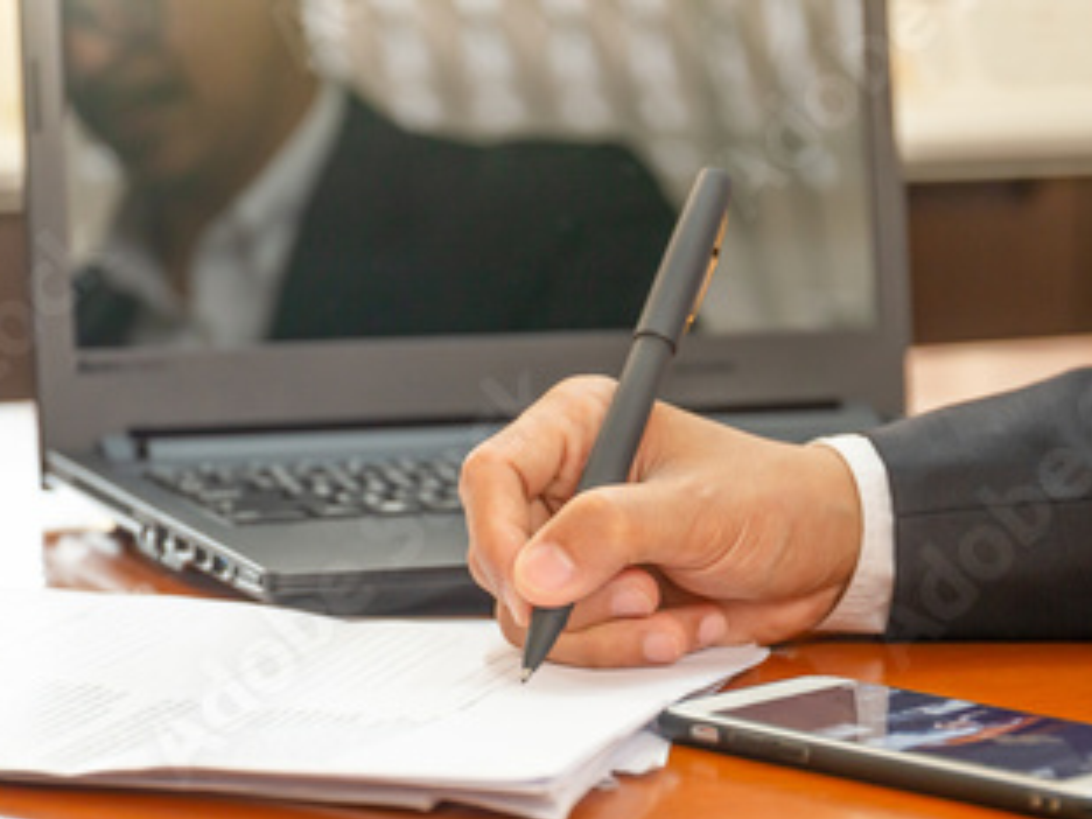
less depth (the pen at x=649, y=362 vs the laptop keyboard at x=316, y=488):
pen
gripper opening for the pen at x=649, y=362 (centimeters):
1.1
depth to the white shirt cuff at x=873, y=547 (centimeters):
83.8
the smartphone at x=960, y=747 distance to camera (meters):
0.688
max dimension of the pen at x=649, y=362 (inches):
6.0
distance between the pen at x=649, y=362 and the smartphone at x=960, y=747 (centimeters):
16.9
